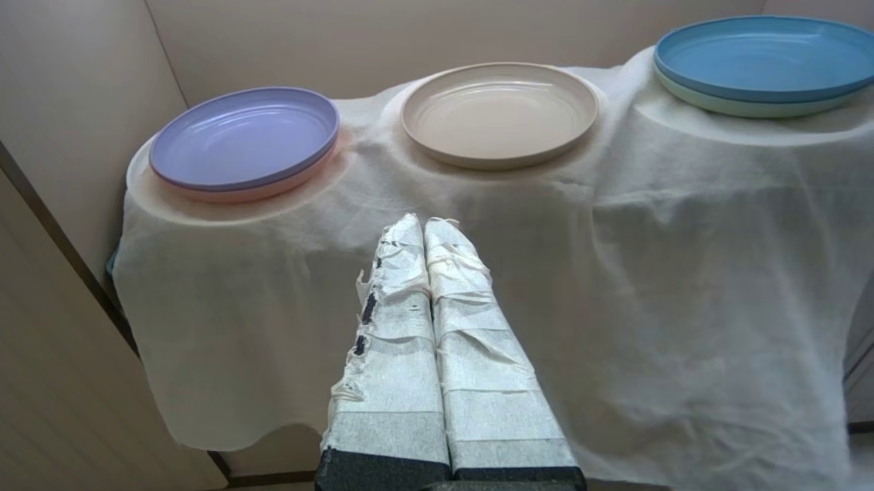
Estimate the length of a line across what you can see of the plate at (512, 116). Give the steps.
Actual size ≈ 20.0 cm
Opposite edges: (401, 116), (597, 116)
Apparent size = 597 − 401 = 196 px
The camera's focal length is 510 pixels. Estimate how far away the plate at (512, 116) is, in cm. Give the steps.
Depth = focal length × actual size ÷ apparent size = 510 × 20.0 ÷ 196 = 52.0 cm
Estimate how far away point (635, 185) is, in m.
0.466
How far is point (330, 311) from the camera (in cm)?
47.6
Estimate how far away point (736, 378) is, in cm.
50.1
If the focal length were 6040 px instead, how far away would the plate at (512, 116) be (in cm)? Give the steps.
Depth = focal length × actual size ÷ apparent size = 6040 × 20.0 ÷ 196 = 616.3 cm
